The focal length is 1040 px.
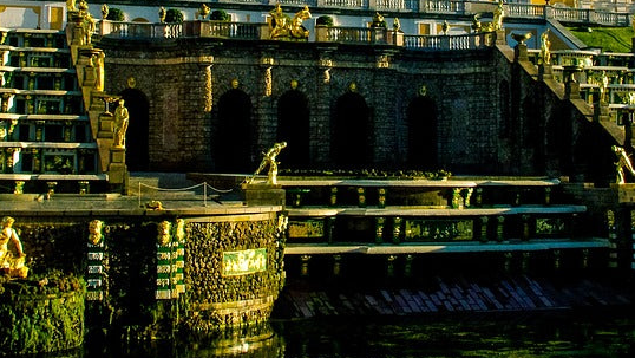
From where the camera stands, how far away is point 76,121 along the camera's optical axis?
34344 mm

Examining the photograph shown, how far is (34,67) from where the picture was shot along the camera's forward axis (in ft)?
128

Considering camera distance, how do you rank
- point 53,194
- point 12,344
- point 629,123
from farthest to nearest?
point 629,123, point 53,194, point 12,344

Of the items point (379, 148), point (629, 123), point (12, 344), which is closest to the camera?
point (12, 344)

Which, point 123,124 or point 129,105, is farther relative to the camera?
point 129,105

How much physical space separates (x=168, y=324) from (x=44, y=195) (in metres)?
7.03

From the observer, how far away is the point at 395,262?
29565 millimetres

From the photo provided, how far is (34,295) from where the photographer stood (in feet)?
71.5

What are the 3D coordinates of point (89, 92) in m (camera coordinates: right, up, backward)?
(-7.67, 2.91, -35.03)

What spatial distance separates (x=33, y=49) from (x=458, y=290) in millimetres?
20029

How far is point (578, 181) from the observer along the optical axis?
33.6 metres

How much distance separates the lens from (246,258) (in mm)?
25533

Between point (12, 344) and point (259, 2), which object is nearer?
point (12, 344)

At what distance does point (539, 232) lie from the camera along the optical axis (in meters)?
31.6

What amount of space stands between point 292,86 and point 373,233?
1419cm

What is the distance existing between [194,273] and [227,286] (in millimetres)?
1035

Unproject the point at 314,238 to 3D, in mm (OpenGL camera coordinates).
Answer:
(-75, -1668, -29793)

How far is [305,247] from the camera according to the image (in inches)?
1136

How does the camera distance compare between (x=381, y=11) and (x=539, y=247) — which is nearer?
(x=539, y=247)

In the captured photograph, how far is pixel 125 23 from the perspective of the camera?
142ft

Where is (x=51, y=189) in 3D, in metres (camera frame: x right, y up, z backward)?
(-7.60, -0.28, -30.00)

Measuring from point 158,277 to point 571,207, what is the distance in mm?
14116

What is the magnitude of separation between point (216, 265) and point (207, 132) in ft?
58.6
